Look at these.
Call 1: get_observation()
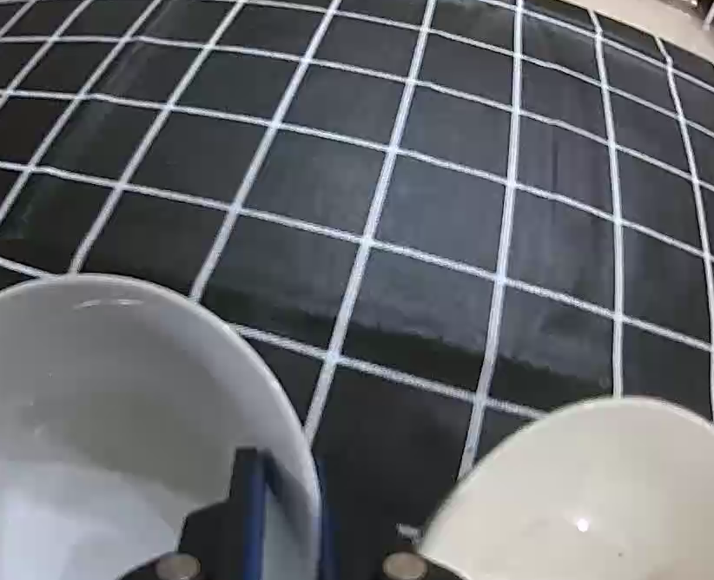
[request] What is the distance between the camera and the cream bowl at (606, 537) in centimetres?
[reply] 13.4 cm
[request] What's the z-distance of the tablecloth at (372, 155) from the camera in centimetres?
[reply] 21.2 cm
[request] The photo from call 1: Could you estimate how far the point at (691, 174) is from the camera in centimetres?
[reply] 23.1 cm
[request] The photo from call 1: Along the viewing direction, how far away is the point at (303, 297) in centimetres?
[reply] 18.1 cm
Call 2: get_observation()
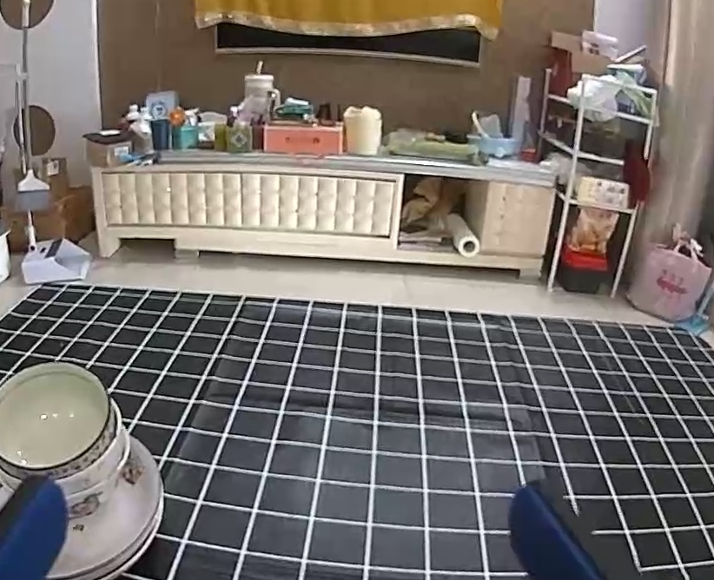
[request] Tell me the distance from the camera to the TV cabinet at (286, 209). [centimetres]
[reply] 189.1 cm
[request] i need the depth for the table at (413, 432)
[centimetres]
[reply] 54.7 cm
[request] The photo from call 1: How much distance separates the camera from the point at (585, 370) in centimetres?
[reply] 17.7 cm
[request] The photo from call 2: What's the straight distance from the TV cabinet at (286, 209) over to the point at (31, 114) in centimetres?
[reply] 130.7 cm
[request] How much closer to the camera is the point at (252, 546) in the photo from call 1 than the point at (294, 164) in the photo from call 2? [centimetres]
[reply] 171.7 cm
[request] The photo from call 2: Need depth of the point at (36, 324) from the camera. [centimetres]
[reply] 67.1 cm
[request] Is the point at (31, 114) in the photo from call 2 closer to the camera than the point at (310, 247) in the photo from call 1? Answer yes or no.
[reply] No
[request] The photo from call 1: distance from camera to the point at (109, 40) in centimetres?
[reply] 24.3 cm
